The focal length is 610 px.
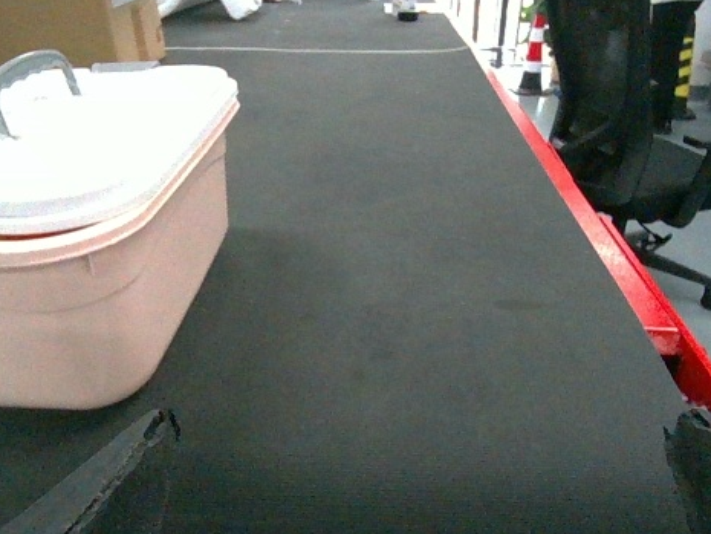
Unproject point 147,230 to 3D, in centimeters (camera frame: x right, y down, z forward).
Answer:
(-13.0, -2.3, 38.3)

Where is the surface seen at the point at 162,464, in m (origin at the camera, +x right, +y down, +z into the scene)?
(-0.031, 0.032, 0.099)

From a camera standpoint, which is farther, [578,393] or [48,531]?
[578,393]

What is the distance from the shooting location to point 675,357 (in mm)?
496

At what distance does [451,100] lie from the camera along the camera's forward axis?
113.6cm

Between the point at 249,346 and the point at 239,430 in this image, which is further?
the point at 249,346

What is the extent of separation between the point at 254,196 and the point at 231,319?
0.877 ft

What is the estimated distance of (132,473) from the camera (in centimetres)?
8.7

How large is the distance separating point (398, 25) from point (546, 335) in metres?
1.658

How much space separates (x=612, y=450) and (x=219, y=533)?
0.254 metres

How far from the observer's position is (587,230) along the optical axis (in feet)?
2.190

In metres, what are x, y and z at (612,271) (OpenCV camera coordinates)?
(0.249, 0.005, 0.588)

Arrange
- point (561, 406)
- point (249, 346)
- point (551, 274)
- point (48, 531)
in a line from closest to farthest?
point (48, 531), point (561, 406), point (249, 346), point (551, 274)

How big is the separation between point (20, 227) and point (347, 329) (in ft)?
0.841

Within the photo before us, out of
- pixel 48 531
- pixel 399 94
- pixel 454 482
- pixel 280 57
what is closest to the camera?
pixel 48 531

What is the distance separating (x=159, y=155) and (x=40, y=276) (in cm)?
10.7

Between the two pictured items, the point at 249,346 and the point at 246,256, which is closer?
the point at 249,346

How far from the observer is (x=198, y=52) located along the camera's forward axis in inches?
60.33

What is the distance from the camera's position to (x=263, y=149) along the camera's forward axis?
90.3 cm

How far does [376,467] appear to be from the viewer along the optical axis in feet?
1.255

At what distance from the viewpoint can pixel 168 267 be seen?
0.439 meters

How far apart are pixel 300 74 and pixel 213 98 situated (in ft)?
2.851

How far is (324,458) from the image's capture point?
38.7 centimetres
